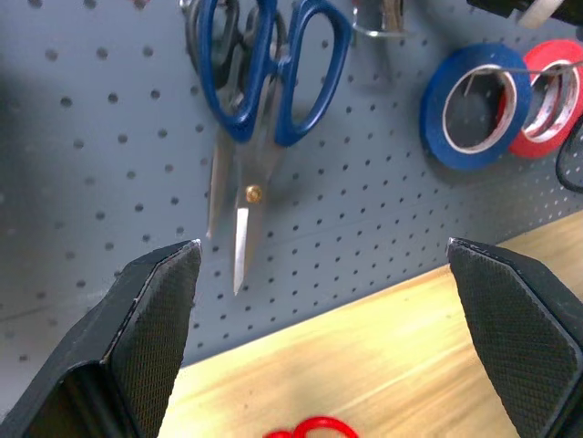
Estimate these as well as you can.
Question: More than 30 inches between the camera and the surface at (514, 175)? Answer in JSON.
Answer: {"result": false}

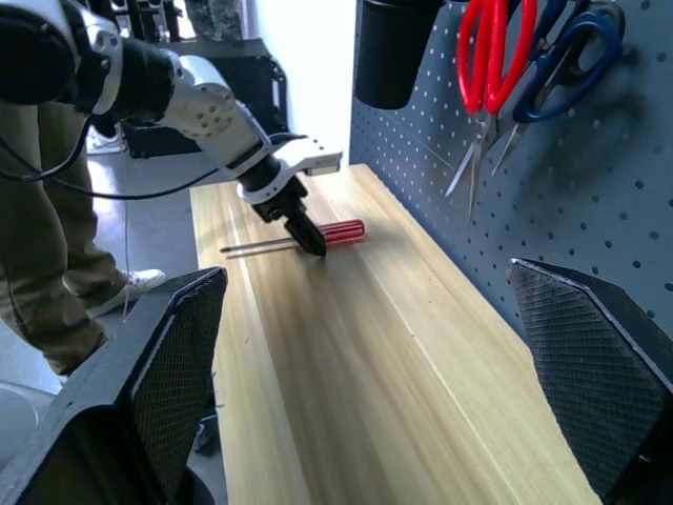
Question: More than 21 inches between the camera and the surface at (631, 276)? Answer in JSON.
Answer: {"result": false}

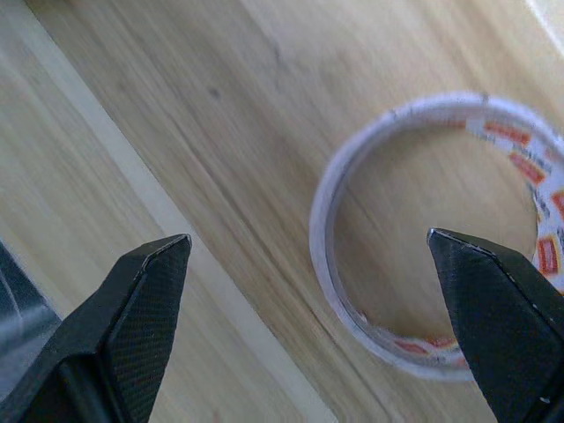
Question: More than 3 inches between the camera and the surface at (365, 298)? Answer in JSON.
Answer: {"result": true}

